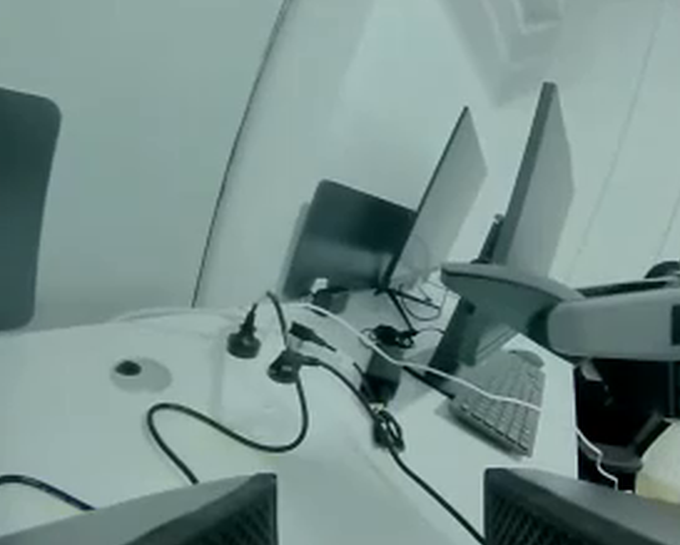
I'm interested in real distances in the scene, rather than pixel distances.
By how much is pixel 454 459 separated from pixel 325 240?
1.549 feet

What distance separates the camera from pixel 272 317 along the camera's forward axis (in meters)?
0.609

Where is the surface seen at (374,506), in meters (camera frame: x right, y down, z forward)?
(0.029, 0.216, 0.307)

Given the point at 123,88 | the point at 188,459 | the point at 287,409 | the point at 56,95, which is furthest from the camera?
the point at 123,88

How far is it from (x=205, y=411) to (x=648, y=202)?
1.642 m

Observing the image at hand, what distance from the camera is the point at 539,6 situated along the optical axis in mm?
1239

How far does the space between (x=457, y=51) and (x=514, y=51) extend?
62.9cm

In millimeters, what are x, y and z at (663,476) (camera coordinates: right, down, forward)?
(1356, 859, 1112)

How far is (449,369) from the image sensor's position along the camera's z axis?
23.79 inches

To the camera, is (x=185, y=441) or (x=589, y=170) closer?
(x=185, y=441)

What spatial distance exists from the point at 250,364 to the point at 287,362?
0.049 m

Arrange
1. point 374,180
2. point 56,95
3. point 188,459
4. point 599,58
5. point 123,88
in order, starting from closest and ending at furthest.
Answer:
1. point 188,459
2. point 56,95
3. point 123,88
4. point 374,180
5. point 599,58

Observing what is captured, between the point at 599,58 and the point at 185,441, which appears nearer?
the point at 185,441

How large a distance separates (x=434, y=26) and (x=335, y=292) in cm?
72.0

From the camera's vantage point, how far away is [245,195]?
0.805 m

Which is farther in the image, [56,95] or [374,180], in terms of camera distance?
[374,180]

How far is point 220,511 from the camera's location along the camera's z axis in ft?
0.224

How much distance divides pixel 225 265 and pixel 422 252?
17.60 inches

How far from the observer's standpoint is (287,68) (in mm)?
746

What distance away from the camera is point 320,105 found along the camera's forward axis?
70.1cm

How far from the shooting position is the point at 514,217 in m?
0.363

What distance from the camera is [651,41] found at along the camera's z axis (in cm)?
113.7

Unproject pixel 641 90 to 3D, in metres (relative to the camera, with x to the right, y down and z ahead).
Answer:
(1.205, -0.774, 1.179)
